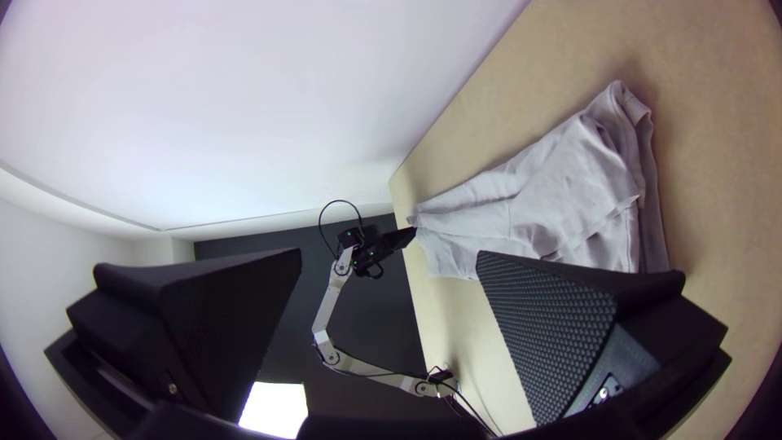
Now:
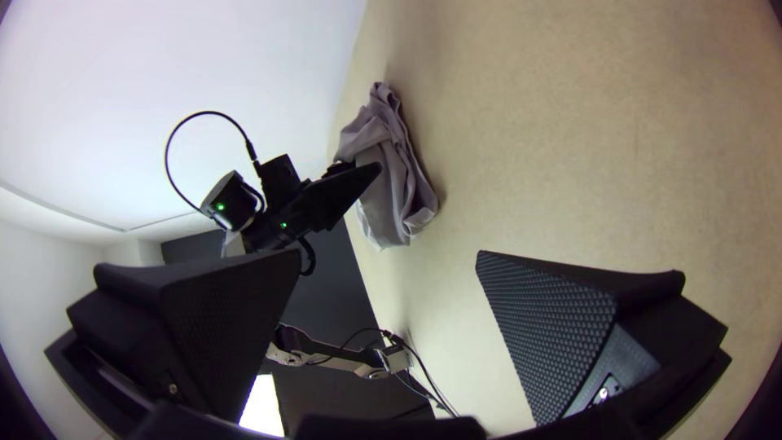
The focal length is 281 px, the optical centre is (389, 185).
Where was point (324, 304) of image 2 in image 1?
[356, 317]
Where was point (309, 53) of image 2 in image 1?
[405, 97]
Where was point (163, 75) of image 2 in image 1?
[244, 103]
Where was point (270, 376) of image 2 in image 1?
[301, 386]
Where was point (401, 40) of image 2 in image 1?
[529, 125]
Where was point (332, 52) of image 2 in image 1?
[428, 98]
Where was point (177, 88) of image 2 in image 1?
[258, 117]
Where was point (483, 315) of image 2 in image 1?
hidden
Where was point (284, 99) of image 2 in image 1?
[366, 135]
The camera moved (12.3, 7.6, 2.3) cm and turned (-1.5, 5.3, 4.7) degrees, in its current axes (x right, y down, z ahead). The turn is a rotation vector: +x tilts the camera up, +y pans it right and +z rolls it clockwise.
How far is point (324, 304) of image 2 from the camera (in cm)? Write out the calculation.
Same point in image 1: (356, 317)
Lens distortion: too large to triangulate
Depth ≈ 174.7 cm
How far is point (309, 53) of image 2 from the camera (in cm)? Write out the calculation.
Same point in image 1: (405, 97)
Lens distortion: too large to triangulate
Depth ≈ 47.9 cm
